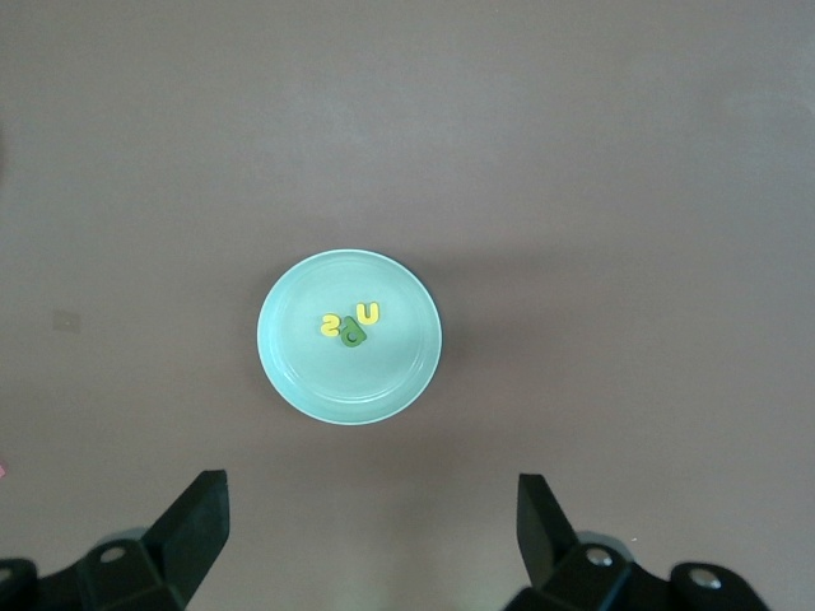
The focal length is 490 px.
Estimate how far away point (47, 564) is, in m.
0.614
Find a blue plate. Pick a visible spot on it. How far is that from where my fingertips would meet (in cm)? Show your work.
Where the fingertips would meet: at (378, 486), depth ≈ 16.4 cm
Blue plate: at (349, 325), depth ≈ 55.0 cm
Ahead = object depth - fingertip depth = 55.0 - 16.4 = 38.6 cm
Right of the fingertips ≈ -5.7 cm
Down from the fingertips ≈ -4.0 cm
Total distance = √(ahead² + right² + down²) = √(38.6² + (-5.7)² + (-4.0)²) = 39.2 cm
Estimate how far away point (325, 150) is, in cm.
51.3
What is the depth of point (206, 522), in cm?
13.2
